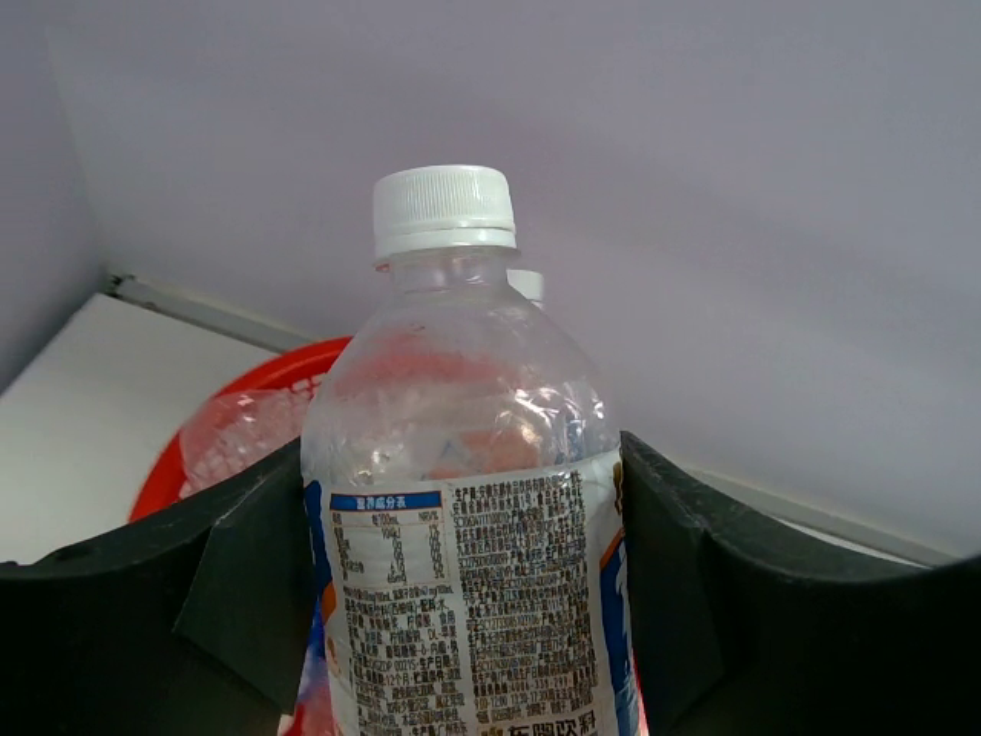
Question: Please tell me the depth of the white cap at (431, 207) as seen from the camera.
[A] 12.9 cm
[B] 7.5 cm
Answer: A

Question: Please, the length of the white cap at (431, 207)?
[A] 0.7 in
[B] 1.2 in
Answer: B

